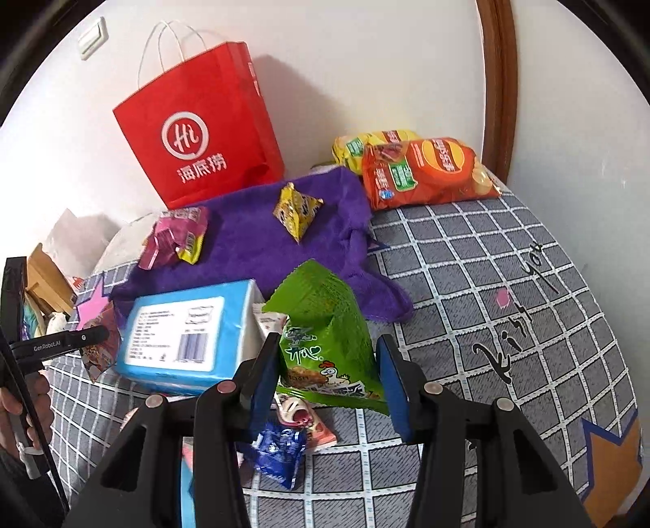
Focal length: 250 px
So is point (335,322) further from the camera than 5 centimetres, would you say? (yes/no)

Yes.

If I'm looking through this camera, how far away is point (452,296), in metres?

Roughly 0.216 metres.

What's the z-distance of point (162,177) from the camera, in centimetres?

Roughly 34.1 centimetres.

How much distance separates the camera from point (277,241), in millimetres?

Roughly 311 millimetres.

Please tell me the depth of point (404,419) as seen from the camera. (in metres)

Roughly 0.066 metres.

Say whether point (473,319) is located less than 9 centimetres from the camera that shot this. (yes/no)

No.

